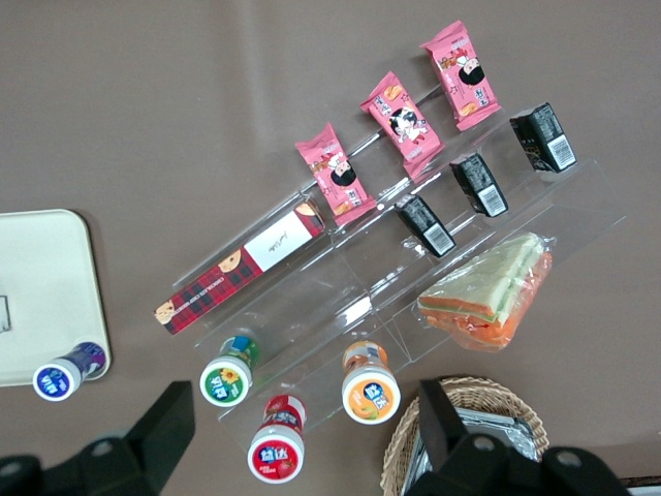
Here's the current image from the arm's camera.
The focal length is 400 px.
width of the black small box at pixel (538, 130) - 4.6 cm
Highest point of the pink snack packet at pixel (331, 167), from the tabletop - 6.6 cm
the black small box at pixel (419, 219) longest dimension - 7.8 cm
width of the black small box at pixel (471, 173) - 3.4 cm
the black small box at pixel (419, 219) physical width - 2.9 cm
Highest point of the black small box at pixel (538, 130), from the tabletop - 14.3 cm
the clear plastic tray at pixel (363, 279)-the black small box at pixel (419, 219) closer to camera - the black small box
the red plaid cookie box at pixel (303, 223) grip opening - 4.3 cm
